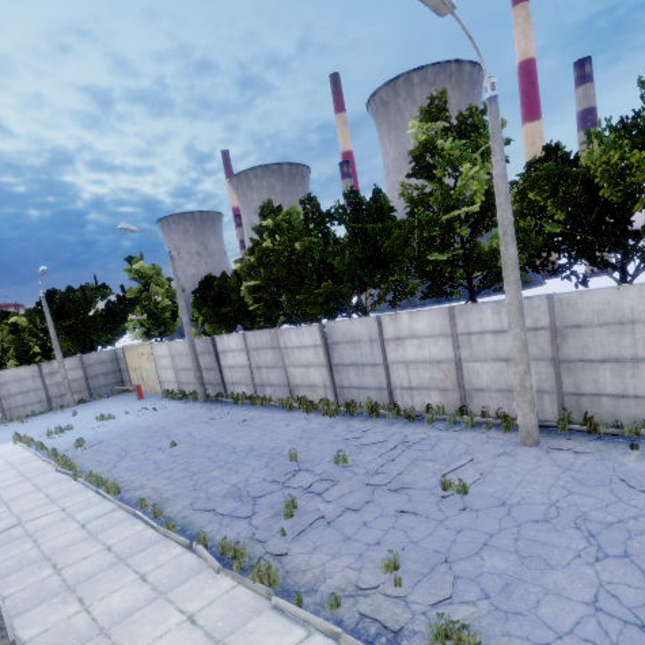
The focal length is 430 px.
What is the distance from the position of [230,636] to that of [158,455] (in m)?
11.3

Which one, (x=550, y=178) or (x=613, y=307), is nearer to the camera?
(x=613, y=307)

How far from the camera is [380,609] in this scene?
6.01 meters

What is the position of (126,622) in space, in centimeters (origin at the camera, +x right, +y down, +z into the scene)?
(-324, 499, 679)

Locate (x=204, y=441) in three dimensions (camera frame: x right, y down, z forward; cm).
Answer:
(-467, 479, 1691)

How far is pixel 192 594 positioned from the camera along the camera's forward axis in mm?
7246

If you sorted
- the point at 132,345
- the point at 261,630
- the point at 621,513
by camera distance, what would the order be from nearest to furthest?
1. the point at 261,630
2. the point at 621,513
3. the point at 132,345

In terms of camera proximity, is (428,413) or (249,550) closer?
(249,550)

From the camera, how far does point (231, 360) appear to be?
24152 mm

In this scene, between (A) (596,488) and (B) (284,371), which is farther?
(B) (284,371)

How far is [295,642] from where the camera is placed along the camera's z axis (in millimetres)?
5667

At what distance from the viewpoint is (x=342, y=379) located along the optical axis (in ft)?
59.5

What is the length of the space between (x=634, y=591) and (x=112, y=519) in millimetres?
11378

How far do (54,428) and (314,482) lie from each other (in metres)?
19.3

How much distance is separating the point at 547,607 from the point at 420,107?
56.9 ft

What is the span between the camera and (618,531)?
6.85 m

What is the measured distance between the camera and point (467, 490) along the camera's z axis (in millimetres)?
8944

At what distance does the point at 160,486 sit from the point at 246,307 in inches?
584

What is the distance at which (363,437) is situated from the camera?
45.8 feet

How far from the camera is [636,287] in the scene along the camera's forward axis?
33.9 ft

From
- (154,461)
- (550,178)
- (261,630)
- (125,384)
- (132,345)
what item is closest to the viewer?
(261,630)

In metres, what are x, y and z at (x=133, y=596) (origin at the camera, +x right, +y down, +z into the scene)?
(-3.42, 4.99, 7.48)

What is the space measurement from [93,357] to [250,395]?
64.8ft
